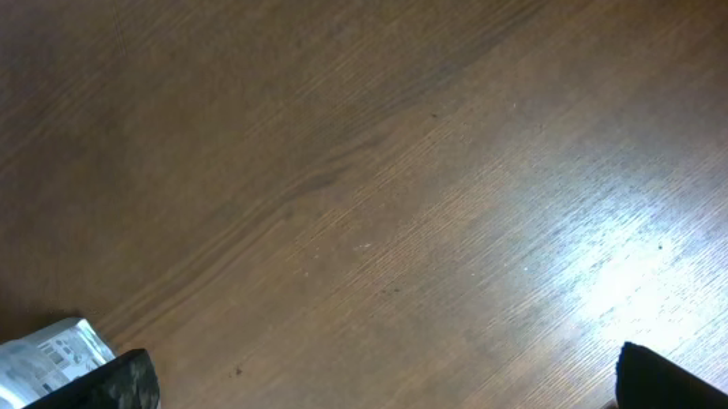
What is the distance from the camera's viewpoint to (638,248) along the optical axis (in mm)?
373

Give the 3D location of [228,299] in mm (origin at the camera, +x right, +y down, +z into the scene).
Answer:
(-113, 79, 370)

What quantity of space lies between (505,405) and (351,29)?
345mm

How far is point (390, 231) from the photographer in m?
0.37

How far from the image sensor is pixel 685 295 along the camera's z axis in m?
0.38

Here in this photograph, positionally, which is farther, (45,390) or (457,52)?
(457,52)

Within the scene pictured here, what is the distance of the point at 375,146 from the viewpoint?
36.1cm

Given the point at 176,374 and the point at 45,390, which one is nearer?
the point at 45,390

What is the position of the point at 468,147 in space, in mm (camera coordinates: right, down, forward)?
(86, -46, 363)

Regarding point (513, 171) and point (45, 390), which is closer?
point (45, 390)

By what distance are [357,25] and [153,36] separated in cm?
16.1

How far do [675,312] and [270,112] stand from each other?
38.7 centimetres

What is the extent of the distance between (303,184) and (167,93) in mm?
130

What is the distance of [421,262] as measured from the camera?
1.215 ft

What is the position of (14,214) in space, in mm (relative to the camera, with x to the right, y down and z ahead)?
(-285, 8, 361)

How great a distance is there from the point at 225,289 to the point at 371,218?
0.14m

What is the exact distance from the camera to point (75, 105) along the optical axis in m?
0.35

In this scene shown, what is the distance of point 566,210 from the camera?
369 mm

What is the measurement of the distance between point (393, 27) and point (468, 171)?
130mm

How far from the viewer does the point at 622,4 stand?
355 mm

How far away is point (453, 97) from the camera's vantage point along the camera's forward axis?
35.9 centimetres
